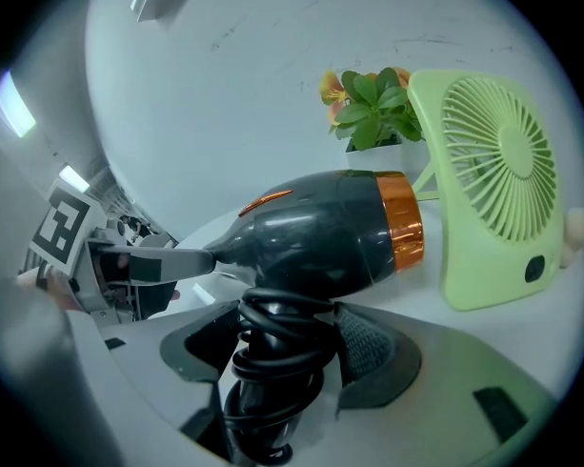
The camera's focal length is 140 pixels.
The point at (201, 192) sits 47.5 centimeters from the camera.
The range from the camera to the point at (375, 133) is 10.4 centimeters.
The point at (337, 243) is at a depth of 7.3 centimeters.
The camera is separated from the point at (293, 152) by 23.1 centimeters.
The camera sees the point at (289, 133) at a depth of 20.9 centimeters.
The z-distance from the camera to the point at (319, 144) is 20.4 centimeters.
